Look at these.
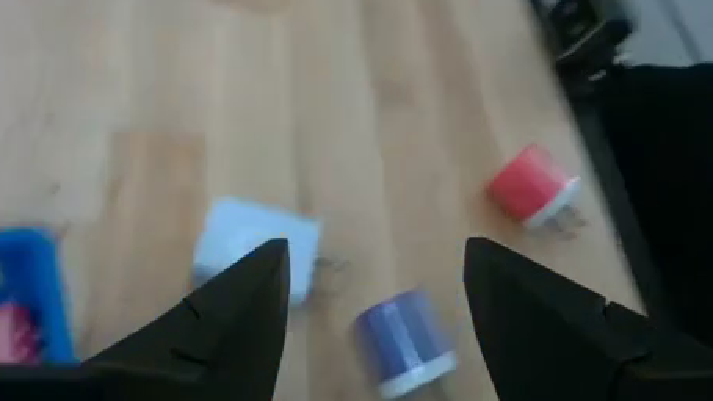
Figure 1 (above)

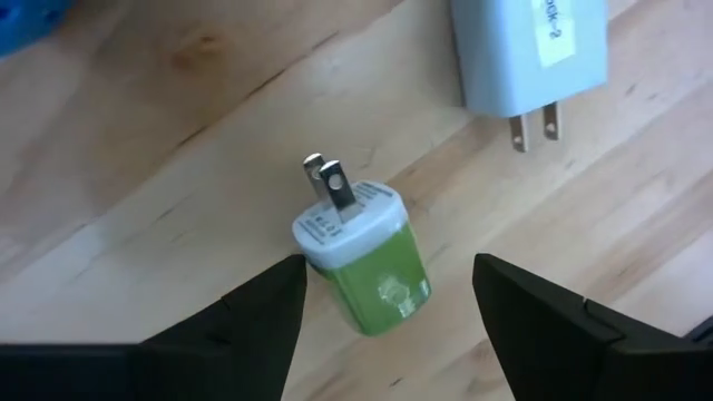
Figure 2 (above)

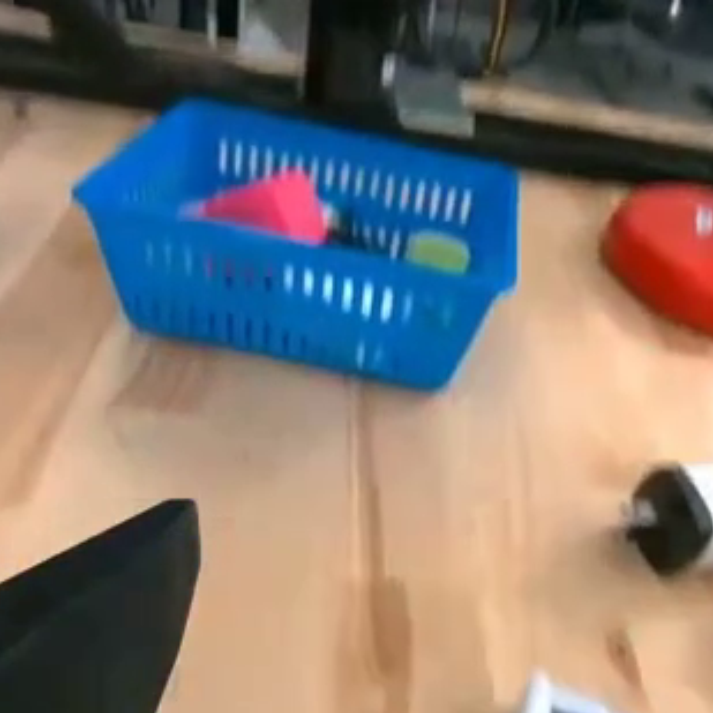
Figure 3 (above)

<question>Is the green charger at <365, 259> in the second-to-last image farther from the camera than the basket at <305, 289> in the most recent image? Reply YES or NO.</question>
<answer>NO.</answer>
